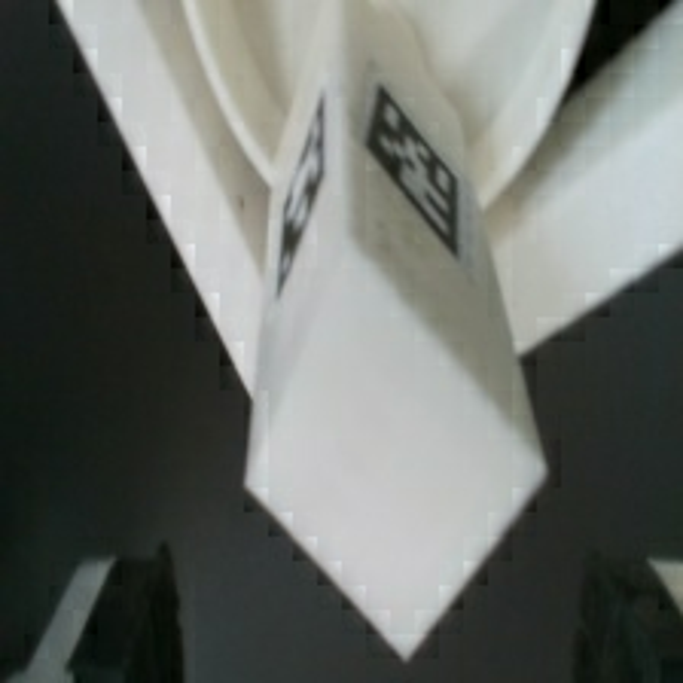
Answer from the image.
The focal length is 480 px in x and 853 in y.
<question>Quick one: pixel (339, 92) or pixel (629, 230), which is farther out from the camera?</question>
<answer>Pixel (629, 230) lies farther out.</answer>
<question>Estimate how far pixel (477, 629) lies from pixel (196, 397) in the physical scene.</question>
<answer>Best guess: 13.4 cm.</answer>
<question>Can you tell how far pixel (611, 498) is from the camera?</question>
<answer>Around 17.7 cm.</answer>
<question>What's the camera's distance to pixel (477, 629)?</question>
<answer>The camera is 21.2 cm from pixel (477, 629).</answer>
<question>Find the distance between pixel (196, 397) and the camera.</question>
<answer>Roughly 20.3 cm.</answer>
